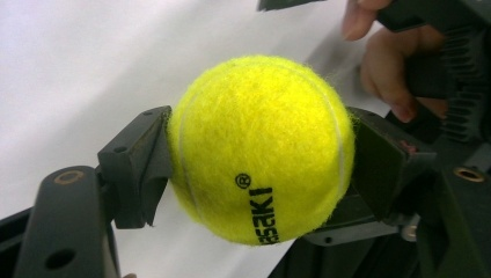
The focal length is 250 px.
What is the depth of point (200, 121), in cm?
6.6
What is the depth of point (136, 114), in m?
0.14
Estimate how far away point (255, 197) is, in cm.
6.5
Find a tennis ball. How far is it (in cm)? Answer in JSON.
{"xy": [261, 136], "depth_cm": 6.3}
